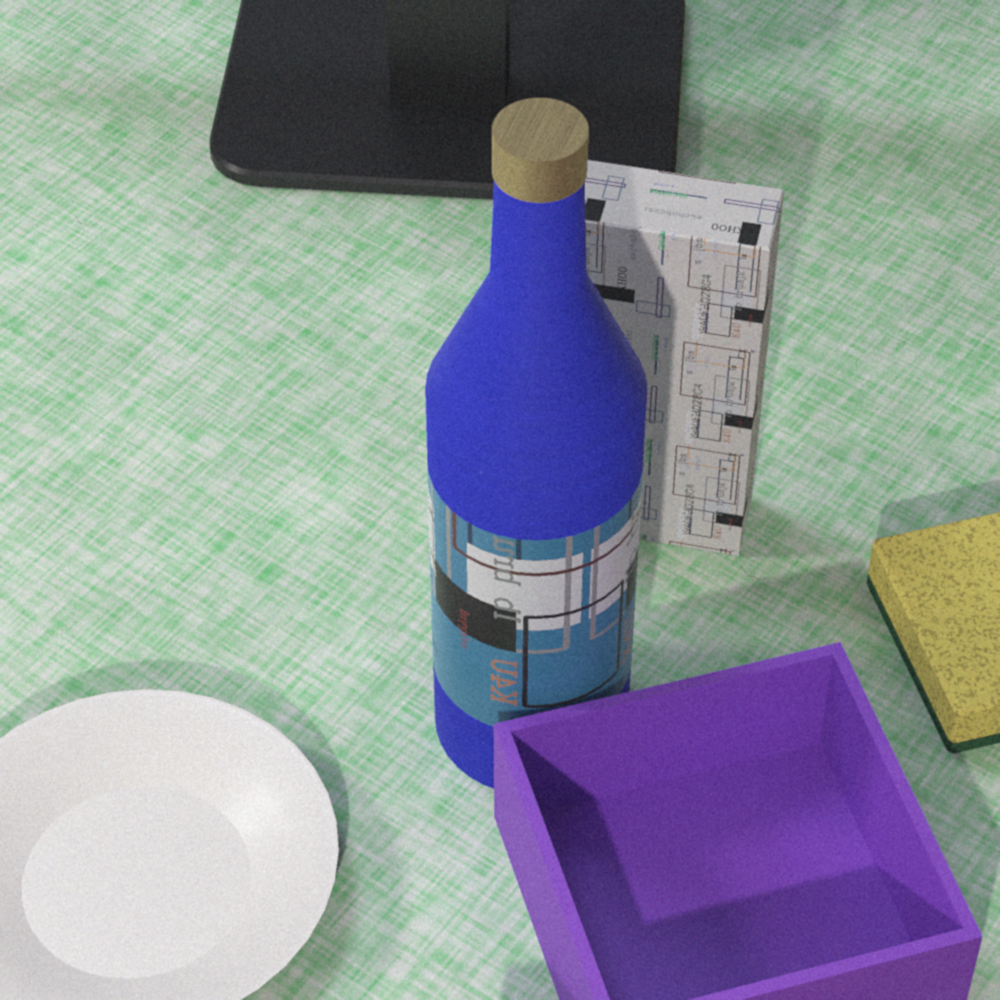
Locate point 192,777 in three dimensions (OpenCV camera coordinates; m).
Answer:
(-0.117, 0.106, 1.040)

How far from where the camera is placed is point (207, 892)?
1.009 m

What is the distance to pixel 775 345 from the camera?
1.203m

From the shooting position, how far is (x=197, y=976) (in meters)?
0.979

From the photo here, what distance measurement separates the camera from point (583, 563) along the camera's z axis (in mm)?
945

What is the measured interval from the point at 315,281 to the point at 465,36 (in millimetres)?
138

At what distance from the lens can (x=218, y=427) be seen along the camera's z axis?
1170 mm

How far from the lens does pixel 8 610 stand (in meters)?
1.103

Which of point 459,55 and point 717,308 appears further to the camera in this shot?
point 459,55

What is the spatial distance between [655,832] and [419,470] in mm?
209

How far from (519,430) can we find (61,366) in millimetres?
359

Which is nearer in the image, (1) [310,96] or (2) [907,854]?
(2) [907,854]

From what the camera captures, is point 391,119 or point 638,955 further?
point 391,119

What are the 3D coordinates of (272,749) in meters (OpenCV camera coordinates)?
(-0.086, 0.095, 1.034)

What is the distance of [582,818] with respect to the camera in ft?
3.386

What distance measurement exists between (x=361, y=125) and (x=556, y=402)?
0.427 meters

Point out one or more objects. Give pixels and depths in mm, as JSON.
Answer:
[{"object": "plate", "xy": [156, 850], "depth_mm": 1021}]

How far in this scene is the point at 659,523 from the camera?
3.666 ft
